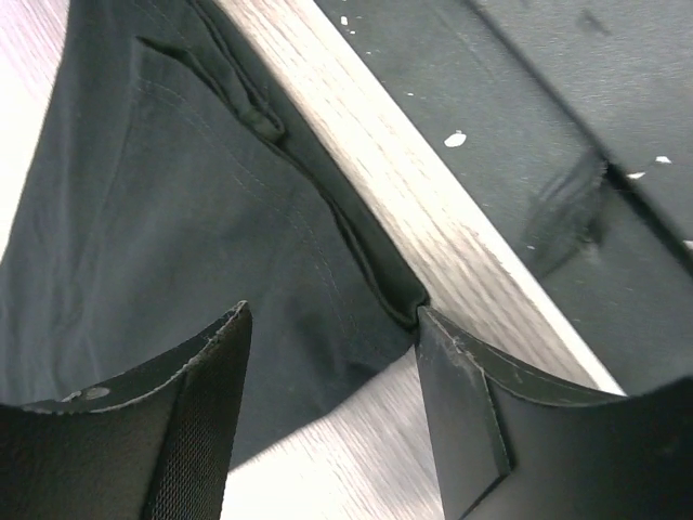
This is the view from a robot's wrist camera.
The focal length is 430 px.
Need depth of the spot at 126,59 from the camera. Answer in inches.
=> 8.4 in.
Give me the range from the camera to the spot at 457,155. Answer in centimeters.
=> 14.5 cm.
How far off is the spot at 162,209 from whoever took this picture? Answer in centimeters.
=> 21.8 cm.
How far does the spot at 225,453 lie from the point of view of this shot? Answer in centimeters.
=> 11.3 cm.
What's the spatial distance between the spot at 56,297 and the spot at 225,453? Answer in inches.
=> 10.1 in.
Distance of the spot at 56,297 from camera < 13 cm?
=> No.
